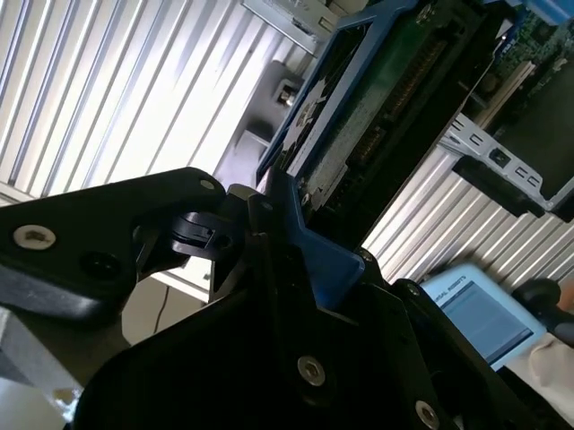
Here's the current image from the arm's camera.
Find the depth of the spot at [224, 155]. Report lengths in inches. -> 17.4 in
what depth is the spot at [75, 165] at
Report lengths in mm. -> 445 mm
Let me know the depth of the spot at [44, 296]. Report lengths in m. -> 0.061 m
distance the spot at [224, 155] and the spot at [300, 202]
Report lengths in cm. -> 31.9 cm
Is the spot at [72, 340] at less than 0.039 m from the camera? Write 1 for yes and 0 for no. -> 0
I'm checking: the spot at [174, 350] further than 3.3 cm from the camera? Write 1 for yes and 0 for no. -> 1
